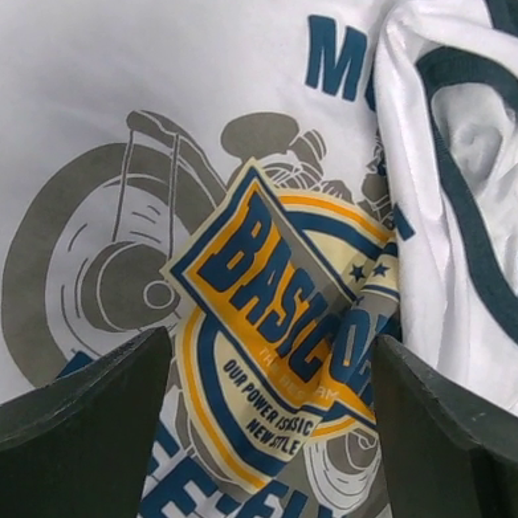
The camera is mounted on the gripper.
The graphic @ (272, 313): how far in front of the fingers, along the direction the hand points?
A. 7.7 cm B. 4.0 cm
B
